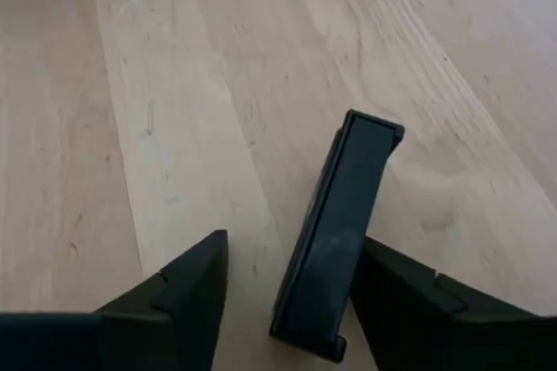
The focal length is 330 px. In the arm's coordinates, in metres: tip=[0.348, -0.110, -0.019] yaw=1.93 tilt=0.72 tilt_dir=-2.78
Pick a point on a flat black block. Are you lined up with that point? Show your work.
Flat black block: pixel (339, 242)
Going straight down, the gripper lands at: (284, 243)
Error right in the image ≈ 0.011 m
Error up in the image ≈ -0.005 m
Image right, in the arm's axes = (cos(yaw), sin(yaw)) = (cos(1.93), sin(1.93)) = (-0.352, 0.936)
Image up, in the arm's axes = (-sin(yaw), cos(yaw)) = (-0.936, -0.352)
Move = error right × image right + error up × image up = 0.011 × (-0.352, 0.936) + (-0.005) × (-0.936, -0.352) = (0.001, 0.012) m
Target = tip + move = (0.348, -0.110) + (0.001, 0.012) = (0.349, -0.098) m
Distance to move = √(0.001² + 0.012²) = 0.012 m
Lined up (within 0.02 m)? 0.012 < 0.02, so yes
